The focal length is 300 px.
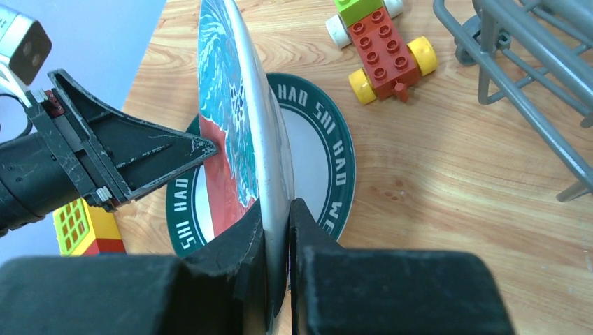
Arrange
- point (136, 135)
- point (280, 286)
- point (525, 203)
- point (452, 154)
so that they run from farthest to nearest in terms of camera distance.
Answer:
1. point (136, 135)
2. point (452, 154)
3. point (525, 203)
4. point (280, 286)

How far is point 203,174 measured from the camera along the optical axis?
0.29 m

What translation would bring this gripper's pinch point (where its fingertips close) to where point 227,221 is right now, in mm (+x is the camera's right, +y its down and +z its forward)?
(-49, 29, 102)

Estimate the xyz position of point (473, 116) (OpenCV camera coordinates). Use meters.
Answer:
(0.125, -0.034, 0.206)

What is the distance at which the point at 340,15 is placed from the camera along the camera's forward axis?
23.1 cm

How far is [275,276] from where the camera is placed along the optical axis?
0.334ft

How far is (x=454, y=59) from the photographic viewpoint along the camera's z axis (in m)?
0.22

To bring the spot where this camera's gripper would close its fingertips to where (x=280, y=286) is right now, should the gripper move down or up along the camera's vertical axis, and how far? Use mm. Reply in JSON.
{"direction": "down", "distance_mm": 24}

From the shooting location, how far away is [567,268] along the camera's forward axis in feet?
0.54

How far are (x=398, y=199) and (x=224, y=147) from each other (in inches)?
5.49

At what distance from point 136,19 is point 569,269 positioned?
0.59m

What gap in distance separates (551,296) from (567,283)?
1.1 cm

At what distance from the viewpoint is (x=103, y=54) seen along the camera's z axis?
45.4 centimetres

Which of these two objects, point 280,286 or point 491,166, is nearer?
point 280,286

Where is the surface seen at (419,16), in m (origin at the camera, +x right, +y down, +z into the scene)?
(0.104, -0.124, 0.246)

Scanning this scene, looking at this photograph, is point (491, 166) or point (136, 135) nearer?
point (491, 166)

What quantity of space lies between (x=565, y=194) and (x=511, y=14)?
0.418ft

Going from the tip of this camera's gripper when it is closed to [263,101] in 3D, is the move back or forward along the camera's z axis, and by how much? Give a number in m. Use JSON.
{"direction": "back", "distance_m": 0.040}

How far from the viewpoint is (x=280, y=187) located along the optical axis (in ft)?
0.35

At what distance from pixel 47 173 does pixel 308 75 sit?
22.0 cm

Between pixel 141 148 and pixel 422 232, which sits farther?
pixel 141 148

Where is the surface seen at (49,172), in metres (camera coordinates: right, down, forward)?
(-0.165, 0.004, 0.201)

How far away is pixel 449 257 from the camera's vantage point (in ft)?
0.11

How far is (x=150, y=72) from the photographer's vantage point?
1.409 feet

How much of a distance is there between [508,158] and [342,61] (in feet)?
0.50

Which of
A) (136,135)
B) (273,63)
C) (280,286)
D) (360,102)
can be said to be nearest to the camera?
(280,286)

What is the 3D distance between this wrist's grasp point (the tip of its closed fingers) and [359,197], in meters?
0.10
